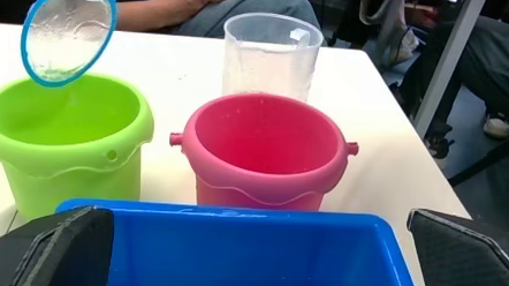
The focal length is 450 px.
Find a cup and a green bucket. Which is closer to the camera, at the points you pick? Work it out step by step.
Cup: at (271, 50), depth ≈ 38.4 cm
Green bucket: at (71, 121), depth ≈ 34.1 cm
Comparison: 34.1 < 38.4
Closer to the camera: green bucket
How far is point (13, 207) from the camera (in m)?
0.343
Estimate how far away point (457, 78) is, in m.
1.297
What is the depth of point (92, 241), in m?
0.083
